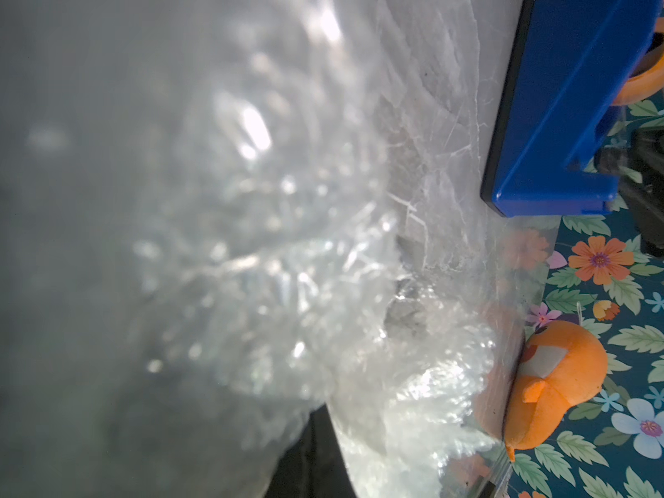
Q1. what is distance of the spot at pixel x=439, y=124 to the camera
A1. about 14.3 centimetres

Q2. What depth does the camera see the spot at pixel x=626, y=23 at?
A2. about 16.7 centimetres

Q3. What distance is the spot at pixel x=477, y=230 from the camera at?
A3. about 21.3 centimetres

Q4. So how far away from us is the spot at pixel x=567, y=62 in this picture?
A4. about 18.2 centimetres

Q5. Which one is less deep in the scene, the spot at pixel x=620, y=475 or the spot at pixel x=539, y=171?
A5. the spot at pixel x=539, y=171

